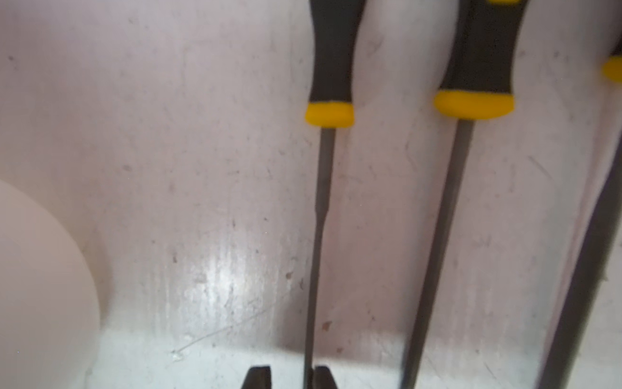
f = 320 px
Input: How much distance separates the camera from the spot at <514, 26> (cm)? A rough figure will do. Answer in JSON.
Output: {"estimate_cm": 7}
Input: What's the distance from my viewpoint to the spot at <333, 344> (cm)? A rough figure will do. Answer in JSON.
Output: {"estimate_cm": 11}
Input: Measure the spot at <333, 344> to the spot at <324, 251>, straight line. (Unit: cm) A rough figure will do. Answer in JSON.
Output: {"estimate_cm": 3}
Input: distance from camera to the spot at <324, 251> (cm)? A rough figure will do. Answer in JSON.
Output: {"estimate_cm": 10}
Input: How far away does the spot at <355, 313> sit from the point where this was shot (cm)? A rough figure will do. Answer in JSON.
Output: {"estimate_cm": 10}
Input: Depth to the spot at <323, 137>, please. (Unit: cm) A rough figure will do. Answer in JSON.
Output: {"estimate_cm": 9}
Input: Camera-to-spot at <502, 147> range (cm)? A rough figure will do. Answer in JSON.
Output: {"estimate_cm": 9}
